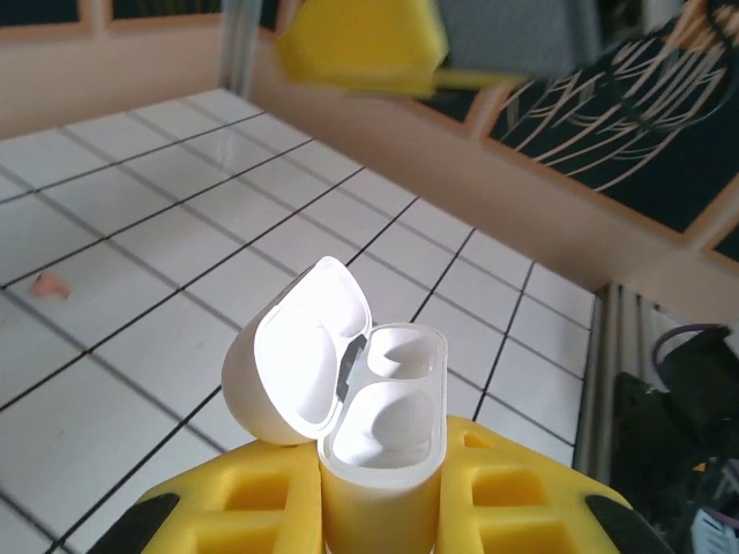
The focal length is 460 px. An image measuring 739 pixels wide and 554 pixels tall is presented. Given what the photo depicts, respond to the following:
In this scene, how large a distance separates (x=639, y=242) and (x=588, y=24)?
648 millimetres

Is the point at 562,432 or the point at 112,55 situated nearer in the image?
the point at 562,432

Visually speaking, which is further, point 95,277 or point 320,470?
point 95,277

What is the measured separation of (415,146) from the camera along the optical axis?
74.5cm

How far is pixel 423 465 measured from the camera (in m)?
0.070

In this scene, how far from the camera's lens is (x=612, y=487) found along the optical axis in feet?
1.376

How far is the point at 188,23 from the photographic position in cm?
68.3

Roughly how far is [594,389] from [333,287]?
496 millimetres

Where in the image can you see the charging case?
(387, 421)

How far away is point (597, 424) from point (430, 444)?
0.477 m

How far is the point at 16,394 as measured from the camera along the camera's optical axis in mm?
323

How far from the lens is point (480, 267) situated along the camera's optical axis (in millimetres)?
625

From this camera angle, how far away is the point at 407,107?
28.40 inches

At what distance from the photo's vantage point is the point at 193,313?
42.2 cm

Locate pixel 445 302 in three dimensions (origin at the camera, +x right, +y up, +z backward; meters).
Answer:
(0.093, -0.028, -0.545)

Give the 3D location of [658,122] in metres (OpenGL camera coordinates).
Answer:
(0.377, 0.203, -0.584)

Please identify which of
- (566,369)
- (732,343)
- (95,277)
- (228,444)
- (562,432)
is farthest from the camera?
(566,369)

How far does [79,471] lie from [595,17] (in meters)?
0.367
